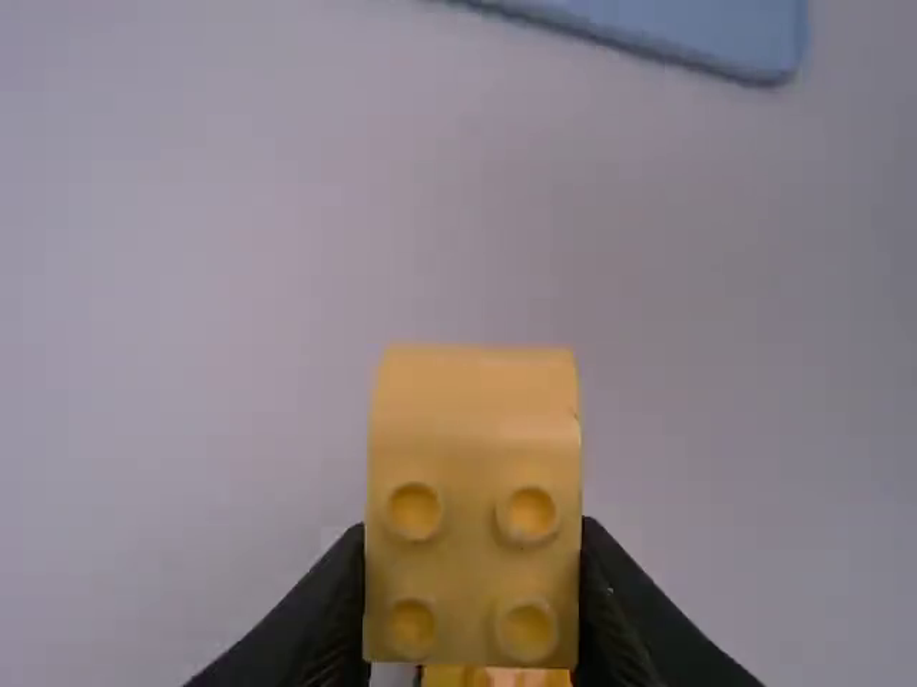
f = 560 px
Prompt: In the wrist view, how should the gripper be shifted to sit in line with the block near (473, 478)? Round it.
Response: 0 cm left, 2 cm up

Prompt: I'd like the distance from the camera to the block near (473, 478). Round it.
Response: Around 8 cm

